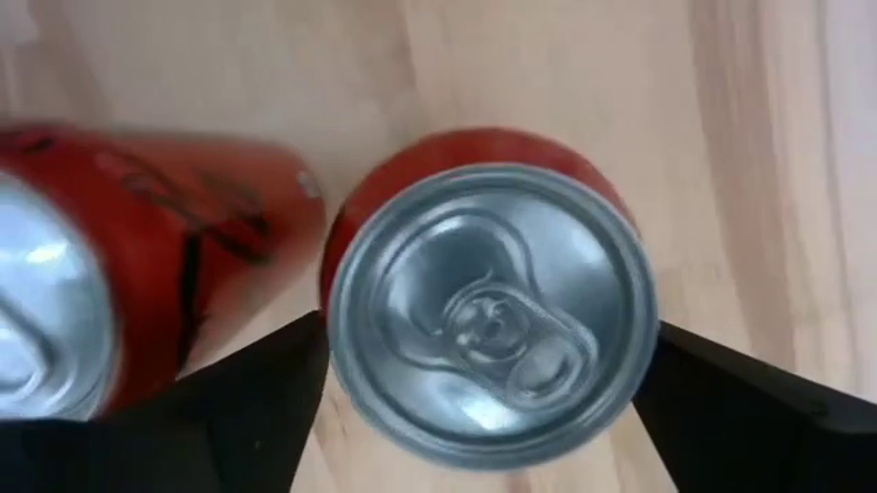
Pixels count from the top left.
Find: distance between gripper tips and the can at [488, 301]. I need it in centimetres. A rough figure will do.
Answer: 3 cm
